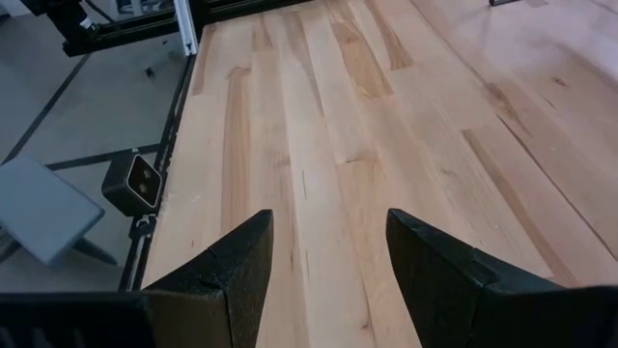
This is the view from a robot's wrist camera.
### quick check: pixel [517, 305] or pixel [123, 76] closer to cam?
Going with pixel [517, 305].

### Which is farther out, pixel [294, 233] or pixel [106, 96]?
Pixel [106, 96].

### Need the farther of pixel [473, 79] and pixel [539, 180] from the camera.
It would be pixel [473, 79].

### What distance is pixel [83, 100] from the camera at (cm)?
The camera is 224.4 centimetres from pixel [83, 100].

